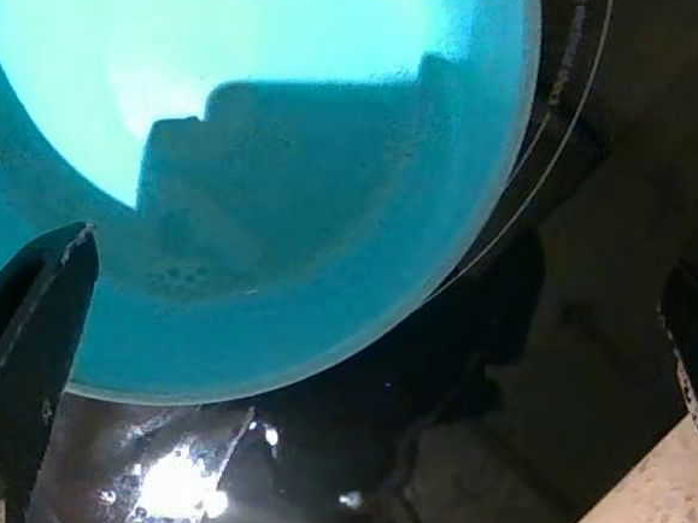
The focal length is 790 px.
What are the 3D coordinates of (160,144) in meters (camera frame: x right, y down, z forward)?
(-0.039, -0.024, 0.162)

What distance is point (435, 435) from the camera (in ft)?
0.599

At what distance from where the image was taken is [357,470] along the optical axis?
0.182 metres

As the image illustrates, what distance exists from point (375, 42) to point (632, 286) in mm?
81

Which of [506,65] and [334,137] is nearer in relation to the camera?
[506,65]

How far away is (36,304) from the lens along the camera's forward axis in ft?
0.305

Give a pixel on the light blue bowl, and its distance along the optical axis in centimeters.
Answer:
[162,92], 16.1 centimeters

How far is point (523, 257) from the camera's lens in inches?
7.07

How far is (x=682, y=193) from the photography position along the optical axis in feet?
0.594

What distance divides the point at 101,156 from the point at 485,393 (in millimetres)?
100

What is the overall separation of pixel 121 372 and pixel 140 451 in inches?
2.39

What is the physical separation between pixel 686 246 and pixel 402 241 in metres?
0.077

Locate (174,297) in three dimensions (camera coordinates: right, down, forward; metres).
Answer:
(-0.036, 0.007, 0.158)

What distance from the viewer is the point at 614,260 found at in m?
0.182

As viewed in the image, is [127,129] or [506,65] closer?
[506,65]

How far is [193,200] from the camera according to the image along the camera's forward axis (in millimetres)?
163

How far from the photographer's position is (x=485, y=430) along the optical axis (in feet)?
0.602
